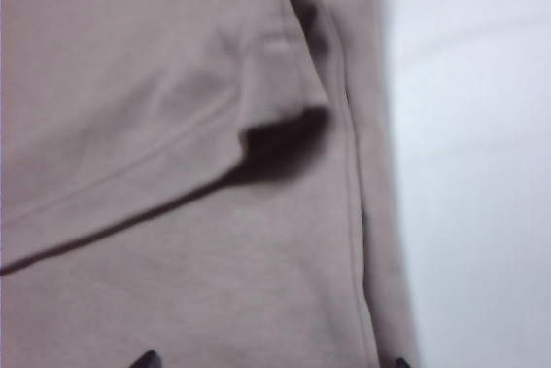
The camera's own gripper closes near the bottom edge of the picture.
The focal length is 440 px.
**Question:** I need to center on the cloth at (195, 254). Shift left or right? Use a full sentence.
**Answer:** Compared with the jaws, the cloth at (195, 254) is off to the left.

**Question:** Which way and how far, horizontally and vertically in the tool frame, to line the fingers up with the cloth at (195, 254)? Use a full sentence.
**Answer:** It's 1.4 inches left and 0.8 inches down in the gripper's frame.

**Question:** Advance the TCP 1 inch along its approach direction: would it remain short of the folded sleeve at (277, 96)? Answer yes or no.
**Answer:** yes

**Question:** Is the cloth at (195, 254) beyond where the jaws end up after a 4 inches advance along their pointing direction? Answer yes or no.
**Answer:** no

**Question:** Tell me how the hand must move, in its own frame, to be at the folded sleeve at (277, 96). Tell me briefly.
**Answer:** You'd move 0.2 inches left, 1.5 inches up and 2.5 inches forward.

